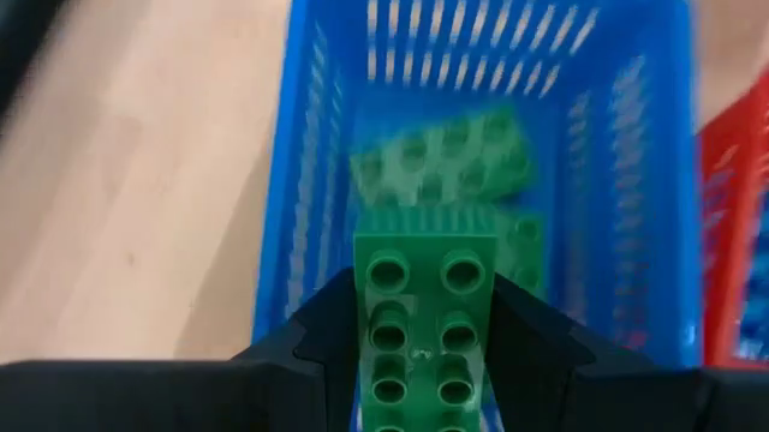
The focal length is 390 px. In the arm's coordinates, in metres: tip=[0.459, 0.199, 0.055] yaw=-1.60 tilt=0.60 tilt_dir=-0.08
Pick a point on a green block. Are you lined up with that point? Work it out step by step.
Green block: at (460, 161)
Where the gripper would land if it went straight down: (424, 287)
Gap right in the image: about 0.018 m
Gap up in the image: about 0.047 m
Image right, in the arm's axes = (cos(yaw), sin(yaw)) = (cos(-1.60), sin(-1.60)) = (-0.029, -1.000)
Image up, in the arm's axes = (-sin(yaw), cos(yaw)) = (1.000, -0.029)
Move = gap right * image right + gap up * image up = 0.018 * (-0.029, -1.000) + 0.047 * (1.000, -0.029) = (0.046, -0.019) m
Goal = tip + move = (0.459, 0.199) + (0.046, -0.019) = (0.505, 0.180) m
Length of the move = sqrt(0.046^2 + (-0.019)^2) = 0.050 m
Lined up (within 0.02 m)? 0.050 >= 0.02, so no
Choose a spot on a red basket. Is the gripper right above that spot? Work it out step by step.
Red basket: at (735, 143)
Where the gripper would land if it went straight down: (424, 287)
Gap right in the image: about 0.093 m
Gap up in the image: about 0.041 m
Image right, in the arm's axes = (cos(yaw), sin(yaw)) = (cos(-1.60), sin(-1.60)) = (-0.029, -1.000)
Image up, in the arm's axes = (-sin(yaw), cos(yaw)) = (1.000, -0.029)
Move = gap right * image right + gap up * image up = 0.093 * (-0.029, -1.000) + 0.041 * (1.000, -0.029) = (0.038, -0.094) m
Goal = tip + move = (0.459, 0.199) + (0.038, -0.094) = (0.497, 0.105) m
Length of the move = sqrt(0.038^2 + (-0.094)^2) = 0.101 m
Lined up (within 0.02 m)? 0.101 >= 0.02, so no
